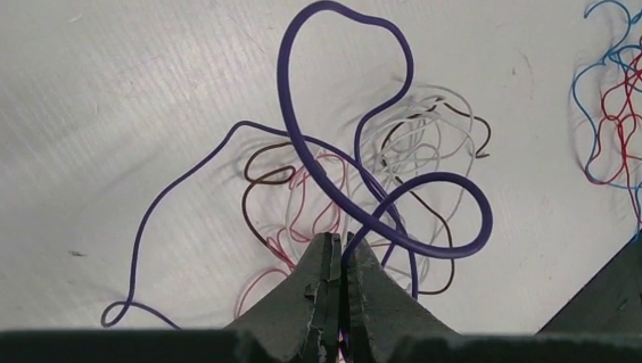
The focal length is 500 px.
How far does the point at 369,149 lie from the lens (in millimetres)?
304

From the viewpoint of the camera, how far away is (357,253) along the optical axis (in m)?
0.12

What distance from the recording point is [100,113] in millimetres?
228

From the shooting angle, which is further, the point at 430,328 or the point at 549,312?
the point at 549,312

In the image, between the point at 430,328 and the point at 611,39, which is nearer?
the point at 430,328

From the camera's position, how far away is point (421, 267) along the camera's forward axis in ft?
1.13

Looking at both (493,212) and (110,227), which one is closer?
(110,227)

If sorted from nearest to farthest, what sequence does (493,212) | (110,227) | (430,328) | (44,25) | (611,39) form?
(430,328) < (44,25) < (110,227) < (493,212) < (611,39)

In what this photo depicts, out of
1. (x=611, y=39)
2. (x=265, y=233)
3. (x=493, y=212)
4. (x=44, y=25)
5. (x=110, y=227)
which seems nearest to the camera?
(x=44, y=25)

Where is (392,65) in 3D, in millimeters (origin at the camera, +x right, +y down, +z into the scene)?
(44, -71, 301)

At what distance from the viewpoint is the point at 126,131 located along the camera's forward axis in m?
0.23

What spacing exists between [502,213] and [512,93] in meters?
0.09

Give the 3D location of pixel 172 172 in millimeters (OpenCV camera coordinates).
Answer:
(-73, -4, 248)

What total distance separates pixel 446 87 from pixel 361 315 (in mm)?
267

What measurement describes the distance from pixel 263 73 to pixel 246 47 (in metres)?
0.02

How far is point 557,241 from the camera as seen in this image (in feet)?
1.38

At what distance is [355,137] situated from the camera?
297 millimetres

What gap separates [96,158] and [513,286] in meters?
0.33

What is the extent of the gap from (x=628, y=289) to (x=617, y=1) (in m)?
0.30

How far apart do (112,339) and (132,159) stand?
218mm

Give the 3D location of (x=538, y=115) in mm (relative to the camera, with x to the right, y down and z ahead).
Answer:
(171, -52, 378)

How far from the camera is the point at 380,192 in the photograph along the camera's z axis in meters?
0.31

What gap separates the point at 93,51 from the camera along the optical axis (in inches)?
8.74
